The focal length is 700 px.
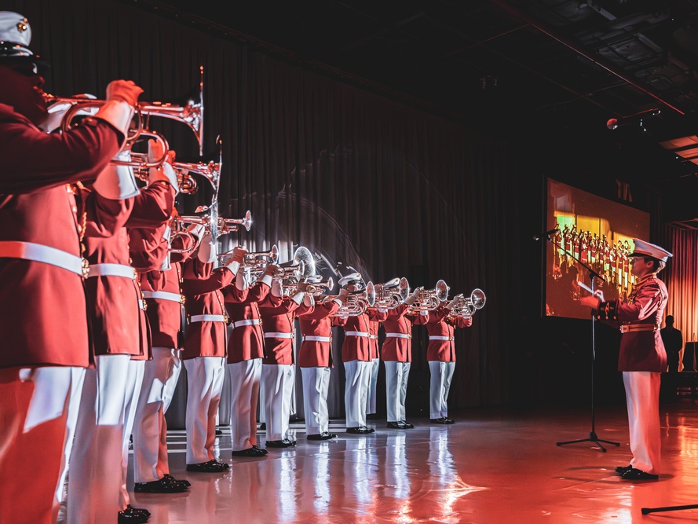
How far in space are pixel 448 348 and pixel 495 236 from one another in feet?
16.2

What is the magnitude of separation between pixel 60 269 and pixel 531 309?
13.3m

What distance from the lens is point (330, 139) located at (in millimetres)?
10981

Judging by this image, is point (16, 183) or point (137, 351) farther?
point (137, 351)

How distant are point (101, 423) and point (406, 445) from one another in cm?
451

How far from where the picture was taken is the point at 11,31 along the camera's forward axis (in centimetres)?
220

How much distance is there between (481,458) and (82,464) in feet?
13.5

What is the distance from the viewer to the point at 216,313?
5.33 m

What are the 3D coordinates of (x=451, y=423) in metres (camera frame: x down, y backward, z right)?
(2.25, -9.83, 1.42)

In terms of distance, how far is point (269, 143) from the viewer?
990cm

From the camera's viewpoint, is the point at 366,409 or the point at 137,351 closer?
the point at 137,351

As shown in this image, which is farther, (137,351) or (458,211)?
(458,211)

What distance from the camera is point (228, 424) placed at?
9219 millimetres

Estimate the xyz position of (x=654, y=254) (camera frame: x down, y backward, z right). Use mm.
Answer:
(-57, -5717, 2460)

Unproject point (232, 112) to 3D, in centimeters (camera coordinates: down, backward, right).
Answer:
(-199, -938, -155)

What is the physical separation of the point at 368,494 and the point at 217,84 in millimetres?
6347

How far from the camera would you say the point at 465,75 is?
12.3 m

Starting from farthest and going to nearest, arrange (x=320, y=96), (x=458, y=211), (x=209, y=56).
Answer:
(x=458, y=211), (x=320, y=96), (x=209, y=56)

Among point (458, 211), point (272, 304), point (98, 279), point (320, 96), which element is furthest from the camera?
point (458, 211)

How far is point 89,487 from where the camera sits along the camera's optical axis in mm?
2982

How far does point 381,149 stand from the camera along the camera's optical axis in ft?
38.8

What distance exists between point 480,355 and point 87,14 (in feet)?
29.7

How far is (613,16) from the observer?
10.1m
